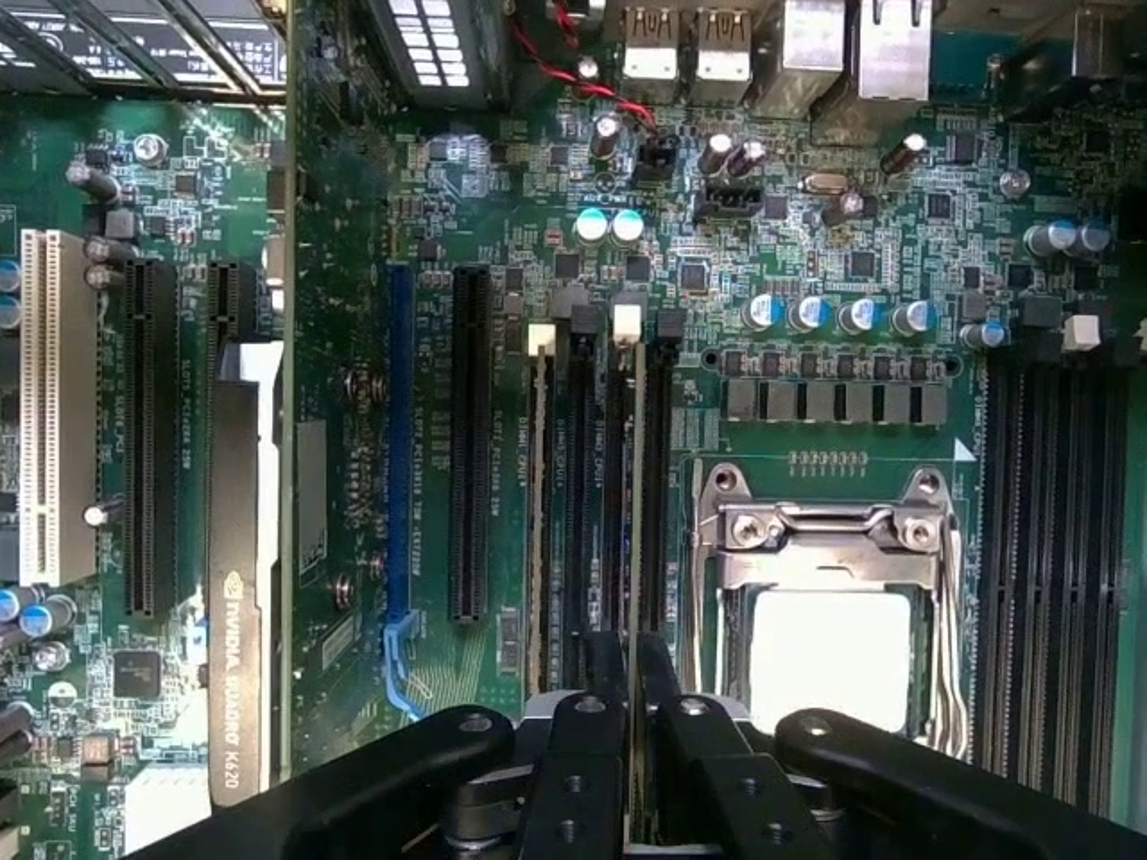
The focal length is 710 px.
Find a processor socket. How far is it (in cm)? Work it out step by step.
Pixel: (825, 627)
Endpoints: (718, 608), (958, 613)
Size in the image = √((958 - 718)² + (613 - 608)²) = 240 px
True size ≈ 6.6 cm
Depth = focal length × true size / size in the image = 710 × 6.6 / 240 = 19.5 cm
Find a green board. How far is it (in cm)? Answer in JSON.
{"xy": [807, 235], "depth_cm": 18.8}
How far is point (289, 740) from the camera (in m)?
0.117
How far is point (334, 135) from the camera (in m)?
0.130
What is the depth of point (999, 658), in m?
0.192
